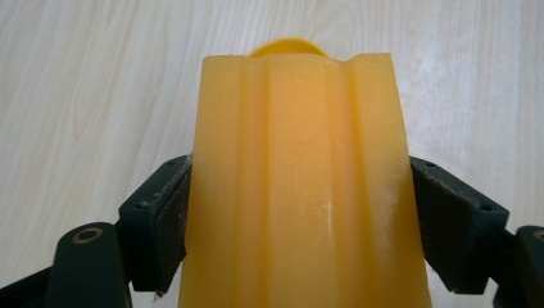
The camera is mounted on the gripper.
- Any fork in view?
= No.
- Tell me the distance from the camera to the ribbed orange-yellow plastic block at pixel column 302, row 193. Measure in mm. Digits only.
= 80
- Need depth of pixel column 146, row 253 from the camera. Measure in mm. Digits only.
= 67
